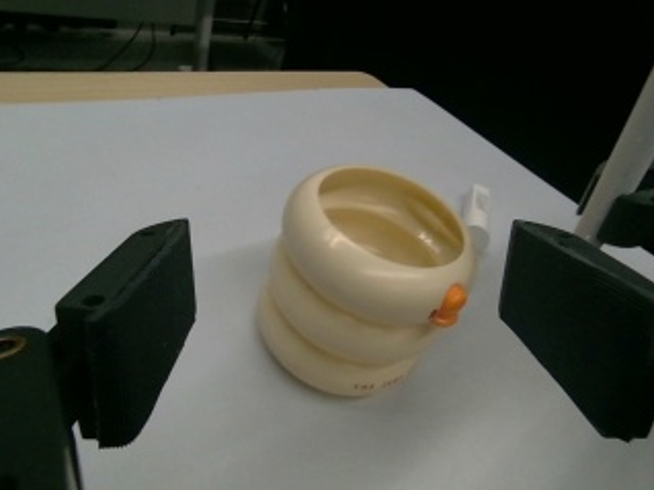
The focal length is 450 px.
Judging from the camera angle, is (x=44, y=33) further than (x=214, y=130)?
Yes

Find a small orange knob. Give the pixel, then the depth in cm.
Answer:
(447, 302), 20.0 cm

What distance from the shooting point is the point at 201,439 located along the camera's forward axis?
212 millimetres

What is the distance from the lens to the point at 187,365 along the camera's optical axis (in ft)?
0.781

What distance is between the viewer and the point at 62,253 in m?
0.267

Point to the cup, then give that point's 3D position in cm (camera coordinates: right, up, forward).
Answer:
[365,281], at (1.7, -1.6, 19.3)

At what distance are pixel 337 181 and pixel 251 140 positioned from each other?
20.5 cm

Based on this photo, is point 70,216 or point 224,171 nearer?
point 70,216

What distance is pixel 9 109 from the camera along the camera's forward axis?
0.353m

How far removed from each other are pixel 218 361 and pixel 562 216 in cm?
43.1

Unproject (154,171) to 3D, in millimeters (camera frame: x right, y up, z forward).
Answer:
(-137, 59, 350)

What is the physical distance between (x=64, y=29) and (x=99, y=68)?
0.305 meters

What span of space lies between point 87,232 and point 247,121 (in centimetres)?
21.6

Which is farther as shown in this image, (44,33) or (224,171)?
(44,33)

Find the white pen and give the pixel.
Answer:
(476, 214)

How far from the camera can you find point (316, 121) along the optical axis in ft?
1.623

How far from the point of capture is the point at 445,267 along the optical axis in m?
0.203

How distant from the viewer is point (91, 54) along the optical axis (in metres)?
1.697

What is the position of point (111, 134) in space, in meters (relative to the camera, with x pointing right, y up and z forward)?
(-0.181, 0.093, 0.367)

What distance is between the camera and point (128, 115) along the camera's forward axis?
39.4cm
